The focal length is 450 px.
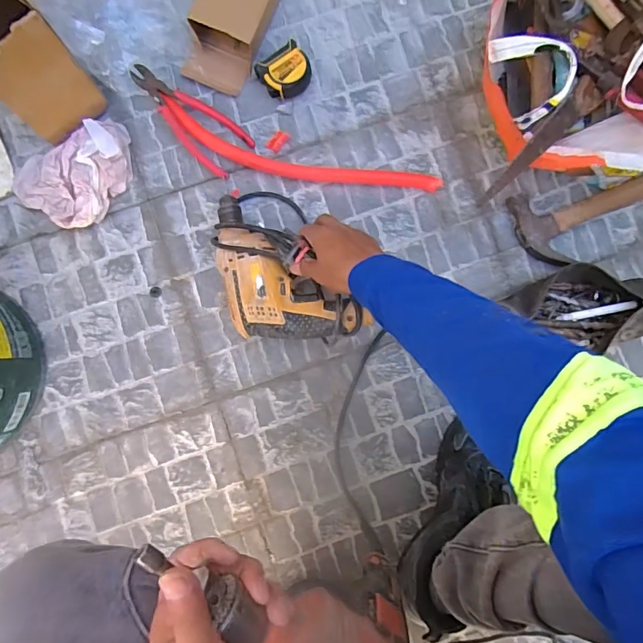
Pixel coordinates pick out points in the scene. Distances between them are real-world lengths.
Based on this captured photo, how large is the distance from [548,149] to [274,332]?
0.401m

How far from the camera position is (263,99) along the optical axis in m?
0.652

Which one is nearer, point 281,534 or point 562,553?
point 562,553

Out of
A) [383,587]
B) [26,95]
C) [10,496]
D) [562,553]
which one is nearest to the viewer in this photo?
[562,553]

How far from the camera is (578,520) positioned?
0.721ft

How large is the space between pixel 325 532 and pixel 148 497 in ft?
0.820

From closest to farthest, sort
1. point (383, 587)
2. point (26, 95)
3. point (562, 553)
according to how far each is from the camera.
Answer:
point (562, 553)
point (383, 587)
point (26, 95)

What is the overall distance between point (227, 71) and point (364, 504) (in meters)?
0.649

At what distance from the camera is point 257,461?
2.078 ft

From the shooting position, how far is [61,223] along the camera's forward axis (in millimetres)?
614

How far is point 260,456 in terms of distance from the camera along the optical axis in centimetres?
63.4

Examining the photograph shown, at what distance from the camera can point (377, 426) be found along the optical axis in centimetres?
63.6

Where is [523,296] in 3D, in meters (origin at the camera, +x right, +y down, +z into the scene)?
(0.277, -0.035, 0.619)

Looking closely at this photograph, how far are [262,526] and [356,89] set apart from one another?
2.102 feet

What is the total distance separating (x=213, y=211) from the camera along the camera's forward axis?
648 mm

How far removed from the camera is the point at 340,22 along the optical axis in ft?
2.180

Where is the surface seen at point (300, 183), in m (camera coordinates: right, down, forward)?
(-0.030, -0.201, 0.656)

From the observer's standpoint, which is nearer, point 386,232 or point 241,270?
point 241,270

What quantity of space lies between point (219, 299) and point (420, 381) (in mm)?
308

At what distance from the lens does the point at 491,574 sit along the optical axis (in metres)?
0.441

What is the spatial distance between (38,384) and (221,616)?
18.70 inches

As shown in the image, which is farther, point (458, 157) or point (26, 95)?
point (458, 157)

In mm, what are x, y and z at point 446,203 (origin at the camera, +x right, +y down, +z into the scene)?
(181, -170, 651)
